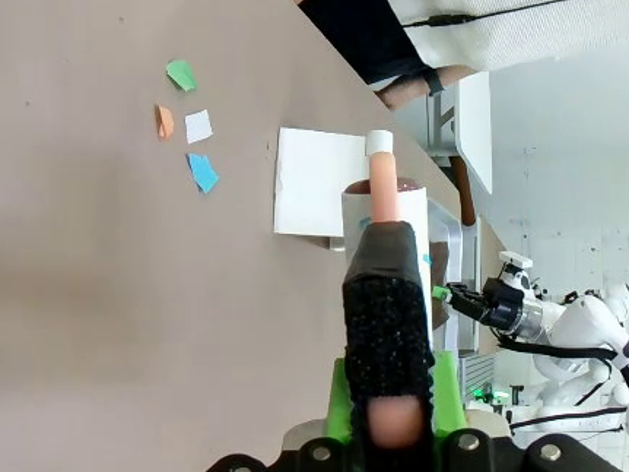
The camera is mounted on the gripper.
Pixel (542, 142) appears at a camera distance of 415.7 cm.
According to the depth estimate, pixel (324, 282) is 57.7 cm from the camera.
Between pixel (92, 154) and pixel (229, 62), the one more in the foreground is pixel (92, 154).
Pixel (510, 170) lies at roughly 438.8 cm from the camera.
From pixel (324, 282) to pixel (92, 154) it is 33.0 cm.
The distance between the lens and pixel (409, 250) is 12.4 cm.
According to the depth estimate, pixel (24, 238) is 25.5 cm from the camera.
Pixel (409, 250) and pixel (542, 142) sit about 453.4 cm from each other.
